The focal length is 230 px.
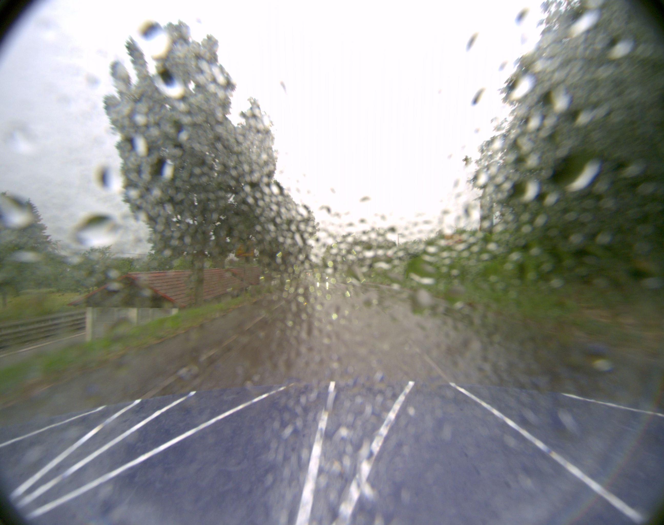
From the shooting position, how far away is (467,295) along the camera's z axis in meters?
9.26

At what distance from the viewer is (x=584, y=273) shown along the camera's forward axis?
6.74 meters

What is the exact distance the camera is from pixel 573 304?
235 inches

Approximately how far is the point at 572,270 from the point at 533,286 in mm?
1077

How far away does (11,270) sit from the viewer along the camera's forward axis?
21.3 metres

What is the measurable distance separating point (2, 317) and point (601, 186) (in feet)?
116

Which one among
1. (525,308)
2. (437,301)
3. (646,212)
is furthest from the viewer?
(437,301)

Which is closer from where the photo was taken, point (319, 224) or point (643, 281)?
point (643, 281)

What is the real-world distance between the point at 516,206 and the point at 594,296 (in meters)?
5.93

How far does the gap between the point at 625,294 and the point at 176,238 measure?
12.1 m

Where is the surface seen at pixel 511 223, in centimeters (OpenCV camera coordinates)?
(877, -205, 1146)

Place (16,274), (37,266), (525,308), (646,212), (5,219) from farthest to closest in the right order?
(5,219)
(37,266)
(16,274)
(525,308)
(646,212)

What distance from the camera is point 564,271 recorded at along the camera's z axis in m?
7.28

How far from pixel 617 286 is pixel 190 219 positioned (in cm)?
1212

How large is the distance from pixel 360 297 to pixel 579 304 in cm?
845

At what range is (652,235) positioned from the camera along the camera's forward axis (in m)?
4.83

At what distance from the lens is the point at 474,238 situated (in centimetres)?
2267

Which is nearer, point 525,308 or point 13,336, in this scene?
point 525,308

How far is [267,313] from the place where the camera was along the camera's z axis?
26.5ft

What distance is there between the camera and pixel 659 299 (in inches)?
190

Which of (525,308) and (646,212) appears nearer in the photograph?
(646,212)

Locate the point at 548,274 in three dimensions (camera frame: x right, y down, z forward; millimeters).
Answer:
(6863, 302, 7448)

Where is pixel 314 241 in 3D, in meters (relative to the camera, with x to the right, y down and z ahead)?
(-2.51, -3.12, 30.81)
